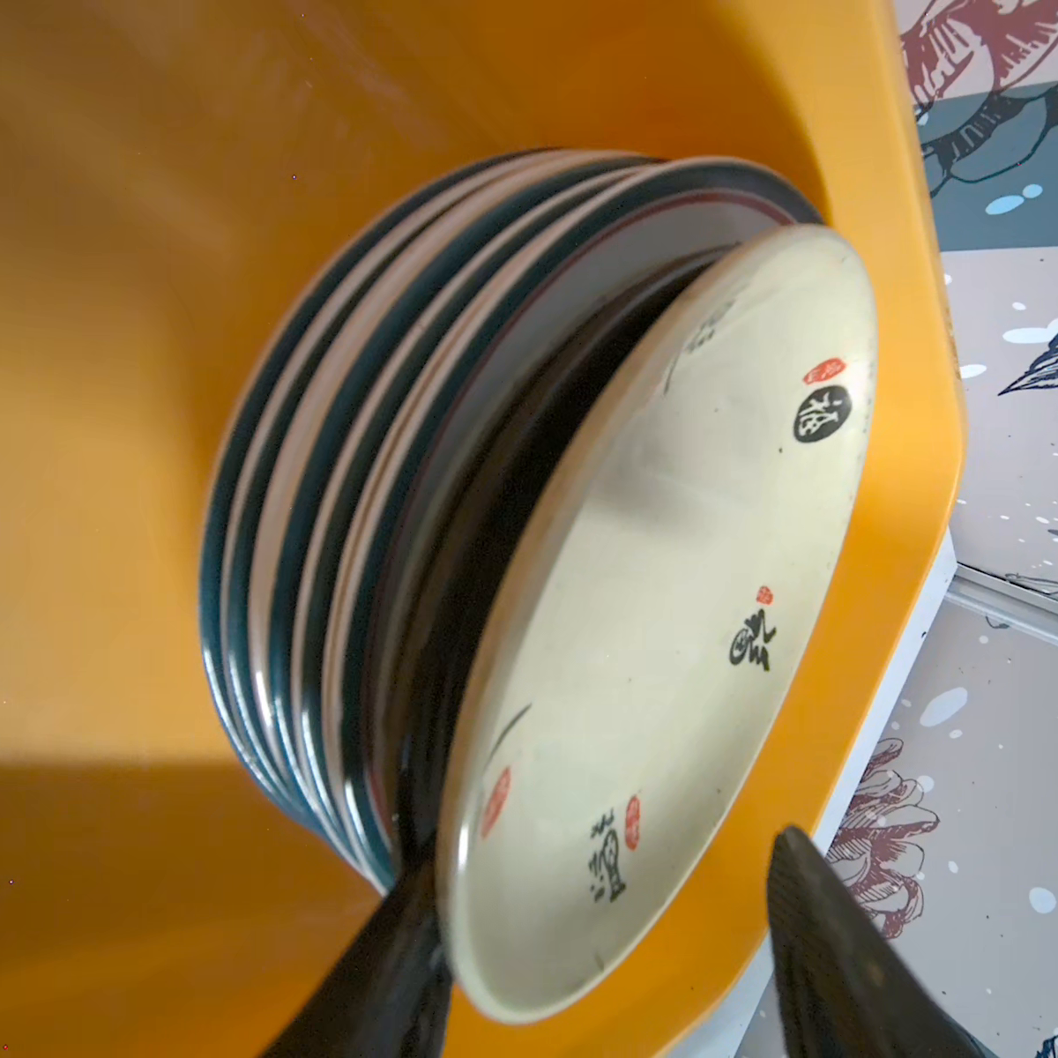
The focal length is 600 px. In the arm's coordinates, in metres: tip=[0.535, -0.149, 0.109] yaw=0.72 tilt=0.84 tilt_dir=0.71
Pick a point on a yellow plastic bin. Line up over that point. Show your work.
Yellow plastic bin: pixel (68, 189)
Spot straight below the gripper: (346, 626)
Offset right in the picture ~ -0.024 m
Offset up in the picture ~ 0.088 m
Picture right, in the arm's axes = (cos(yaw), sin(yaw)) = (cos(0.72), sin(0.72)) = (0.752, 0.659)
Picture up, in the arm's axes = (-sin(yaw), cos(yaw)) = (-0.659, 0.752)
Move = offset right * picture right + offset up * picture up = -0.024 * (0.752, 0.659) + 0.088 * (-0.659, 0.752) = (-0.076, 0.050) m
New position = tip + move = (0.535, -0.149) + (-0.076, 0.050) = (0.459, -0.099) m
Distance to move = sqrt((-0.076)**2 + 0.050**2) = 0.091 m
Lined up to begin with (within 0.02 m)? 0.091 >= 0.02, so no
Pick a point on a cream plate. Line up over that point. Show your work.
Cream plate: pixel (674, 563)
Spot straight below the gripper: (346, 626)
Offset right in the picture ~ 0.038 m
Offset up in the picture ~ 0.027 m
Picture right, in the arm's axes = (cos(yaw), sin(yaw)) = (cos(0.72), sin(0.72)) = (0.752, 0.659)
Picture up, in the arm's axes = (-sin(yaw), cos(yaw)) = (-0.659, 0.752)
Move = offset right * picture right + offset up * picture up = 0.038 * (0.752, 0.659) + 0.027 * (-0.659, 0.752) = (0.011, 0.045) m
New position = tip + move = (0.535, -0.149) + (0.011, 0.045) = (0.546, -0.104) m
Distance to move = sqrt(0.011**2 + 0.045**2) = 0.046 m
Lined up to begin with (within 0.02 m)? 0.046 >= 0.02, so no
